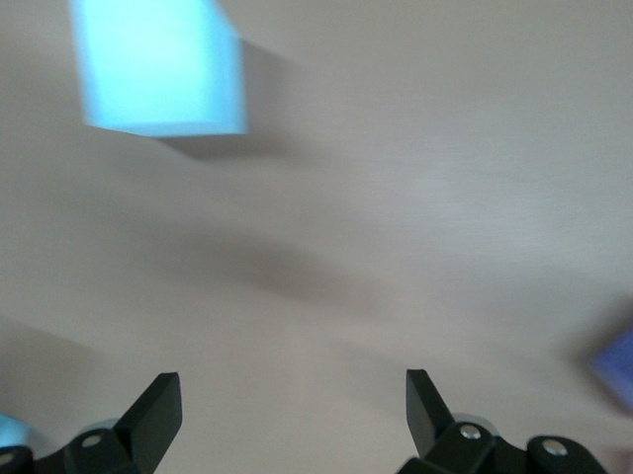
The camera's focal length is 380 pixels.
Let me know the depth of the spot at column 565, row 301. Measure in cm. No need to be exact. About 25 cm.
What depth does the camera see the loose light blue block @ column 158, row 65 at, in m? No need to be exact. The camera is 0.18 m from the loose light blue block @ column 158, row 65.
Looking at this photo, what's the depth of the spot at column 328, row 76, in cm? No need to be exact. It's about 23 cm away.
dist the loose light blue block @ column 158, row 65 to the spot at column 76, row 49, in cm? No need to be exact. About 10 cm.
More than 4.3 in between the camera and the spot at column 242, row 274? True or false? true
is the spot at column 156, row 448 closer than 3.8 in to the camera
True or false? false
